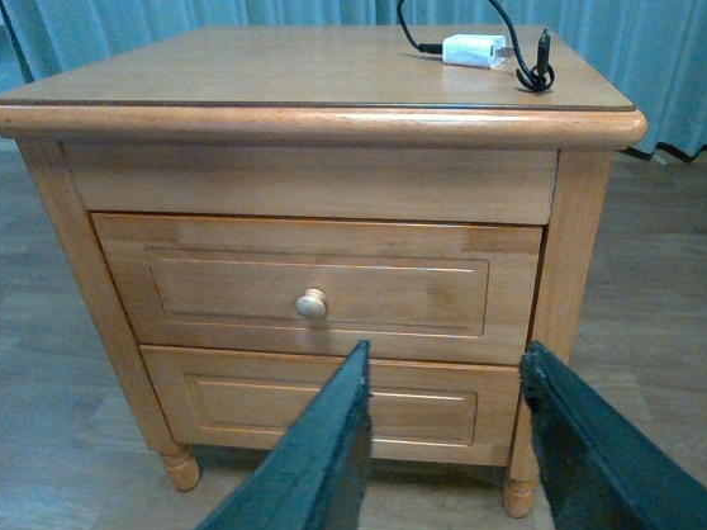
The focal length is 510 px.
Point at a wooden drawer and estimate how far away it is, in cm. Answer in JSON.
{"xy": [257, 181], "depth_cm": 38.5}
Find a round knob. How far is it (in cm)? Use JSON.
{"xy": [311, 306], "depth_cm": 41.7}
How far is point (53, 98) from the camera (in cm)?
37.0
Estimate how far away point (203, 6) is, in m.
1.38
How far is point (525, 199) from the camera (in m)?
0.37
